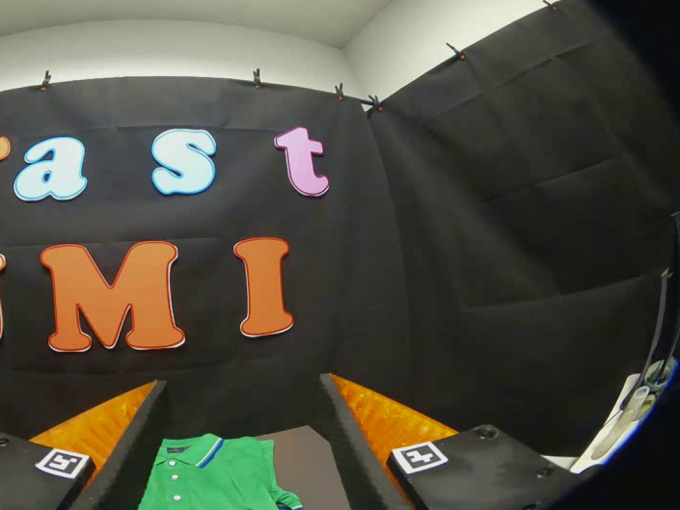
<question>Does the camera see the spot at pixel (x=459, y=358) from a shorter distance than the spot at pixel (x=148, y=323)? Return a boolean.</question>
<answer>False</answer>
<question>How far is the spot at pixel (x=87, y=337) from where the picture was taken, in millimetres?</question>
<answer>I'd estimate 492 millimeters.</answer>
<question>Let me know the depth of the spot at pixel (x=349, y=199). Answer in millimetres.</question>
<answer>The spot at pixel (x=349, y=199) sits about 1111 millimeters away.</answer>
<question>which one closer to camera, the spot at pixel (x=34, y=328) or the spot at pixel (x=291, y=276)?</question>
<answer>Should be the spot at pixel (x=34, y=328).</answer>
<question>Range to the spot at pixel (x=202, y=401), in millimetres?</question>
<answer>The camera is 644 millimeters from the spot at pixel (x=202, y=401).</answer>
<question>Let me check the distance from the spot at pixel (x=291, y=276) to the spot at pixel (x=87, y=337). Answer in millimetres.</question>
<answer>Looks like 586 millimeters.</answer>
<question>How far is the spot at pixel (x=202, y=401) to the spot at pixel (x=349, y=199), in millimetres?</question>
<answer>Looks like 884 millimeters.</answer>
